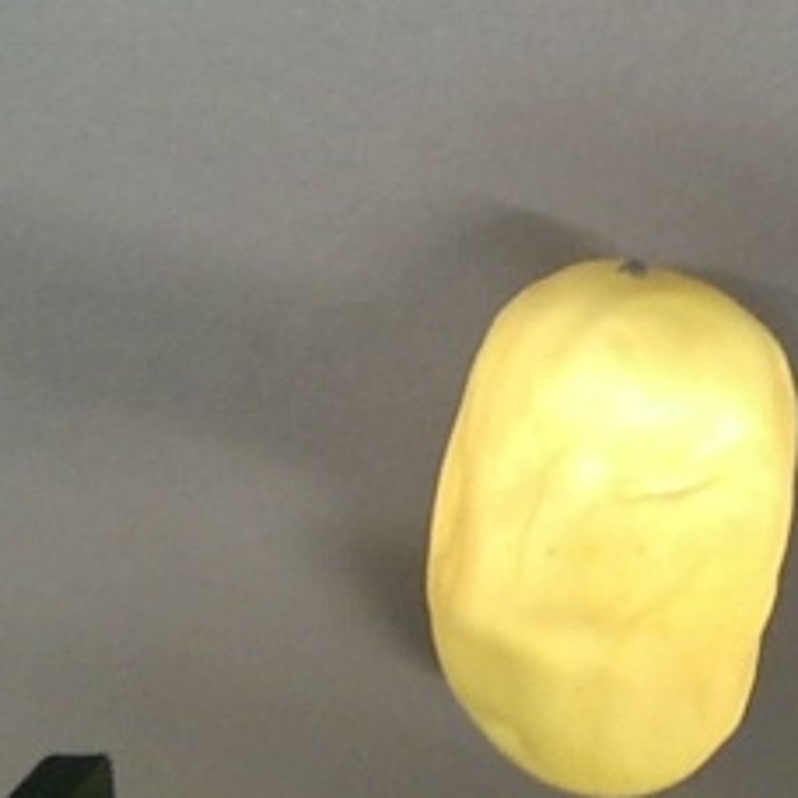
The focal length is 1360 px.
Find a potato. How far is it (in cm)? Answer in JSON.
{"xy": [617, 523], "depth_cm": 19.7}
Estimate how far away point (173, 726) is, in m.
0.263
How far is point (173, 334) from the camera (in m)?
0.245
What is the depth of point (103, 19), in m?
0.233
